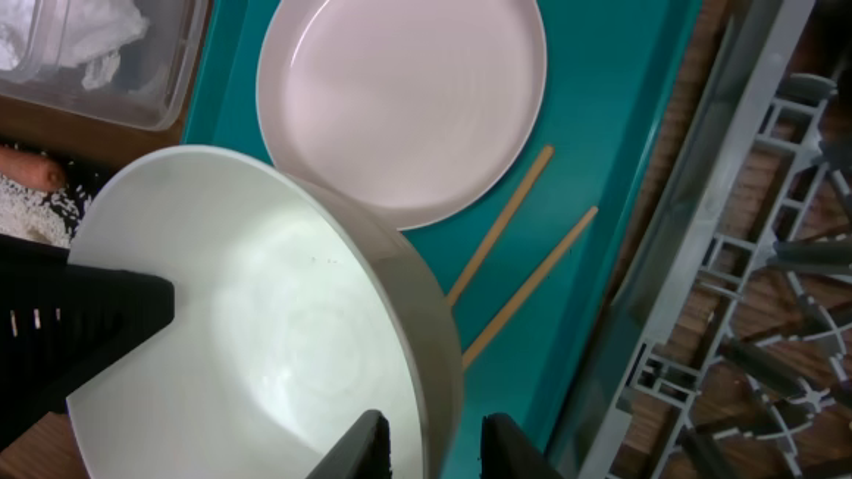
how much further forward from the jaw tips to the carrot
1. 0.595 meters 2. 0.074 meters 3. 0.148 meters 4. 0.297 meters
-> 4
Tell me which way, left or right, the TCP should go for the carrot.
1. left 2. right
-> 1
